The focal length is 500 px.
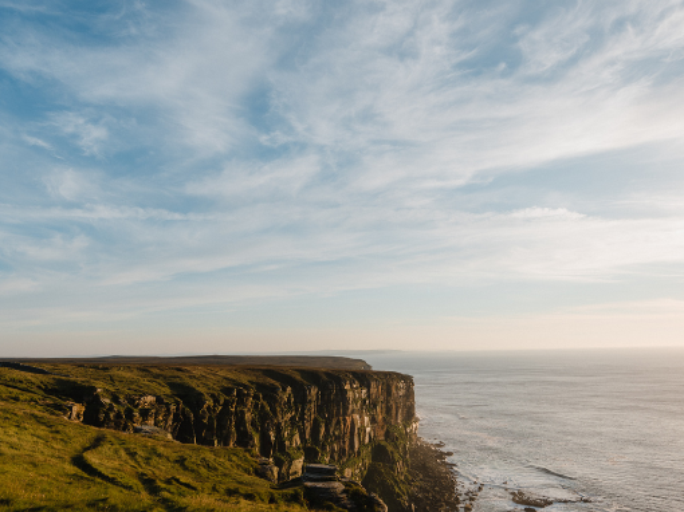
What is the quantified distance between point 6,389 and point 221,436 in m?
21.5

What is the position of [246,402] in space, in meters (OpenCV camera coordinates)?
(-11.64, 19.05, 64.80)

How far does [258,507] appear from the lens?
85.2 ft

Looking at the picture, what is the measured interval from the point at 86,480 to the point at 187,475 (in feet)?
26.9

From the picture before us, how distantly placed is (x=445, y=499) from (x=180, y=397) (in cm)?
4035

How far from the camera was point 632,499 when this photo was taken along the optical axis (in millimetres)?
63781

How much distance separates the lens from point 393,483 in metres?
76.3

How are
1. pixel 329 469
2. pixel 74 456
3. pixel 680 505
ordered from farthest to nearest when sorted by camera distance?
pixel 680 505 → pixel 329 469 → pixel 74 456

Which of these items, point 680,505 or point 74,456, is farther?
point 680,505

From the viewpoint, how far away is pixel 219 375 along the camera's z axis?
7584 cm

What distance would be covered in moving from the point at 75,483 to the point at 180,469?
1004cm

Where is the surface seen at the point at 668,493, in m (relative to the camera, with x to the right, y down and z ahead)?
(46.68, 34.34, 64.24)

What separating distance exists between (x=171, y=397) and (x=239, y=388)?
12349mm

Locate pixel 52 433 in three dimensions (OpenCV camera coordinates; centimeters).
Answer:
(-1805, 1159, 3419)

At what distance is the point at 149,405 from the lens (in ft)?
172

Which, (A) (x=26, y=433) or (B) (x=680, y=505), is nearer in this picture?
(A) (x=26, y=433)

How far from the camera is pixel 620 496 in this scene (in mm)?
65398

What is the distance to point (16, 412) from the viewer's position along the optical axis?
3774cm

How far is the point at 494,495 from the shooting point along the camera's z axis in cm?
7244

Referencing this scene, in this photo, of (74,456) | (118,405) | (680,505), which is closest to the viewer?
(74,456)

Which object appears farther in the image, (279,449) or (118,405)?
(279,449)

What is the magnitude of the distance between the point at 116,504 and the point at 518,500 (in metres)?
64.0

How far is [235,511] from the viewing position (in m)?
22.5
